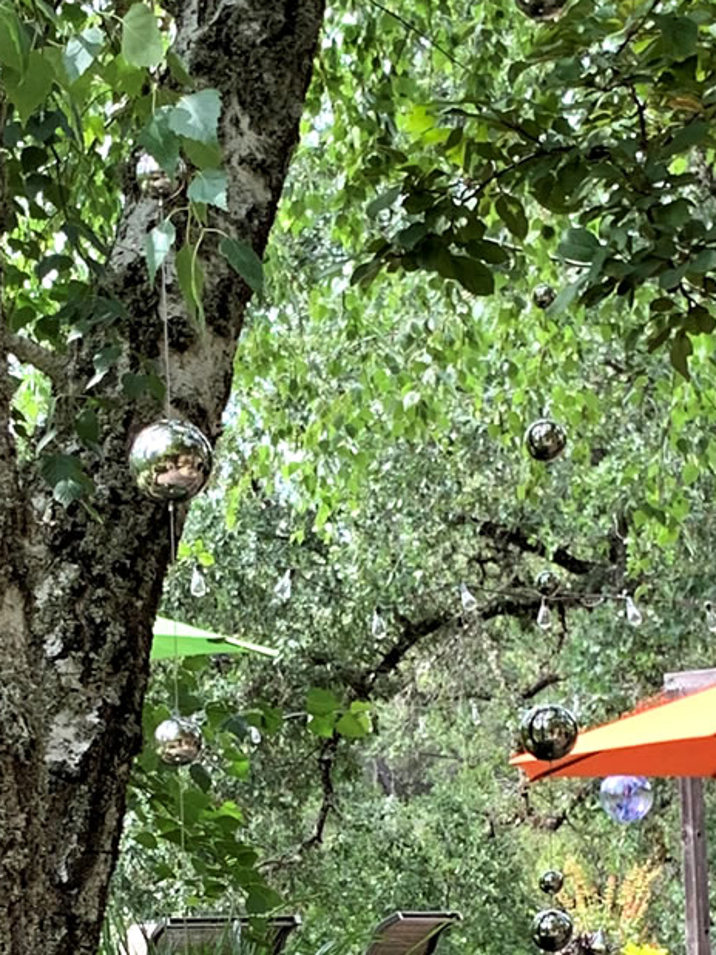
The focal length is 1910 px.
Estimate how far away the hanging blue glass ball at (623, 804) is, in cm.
923.4
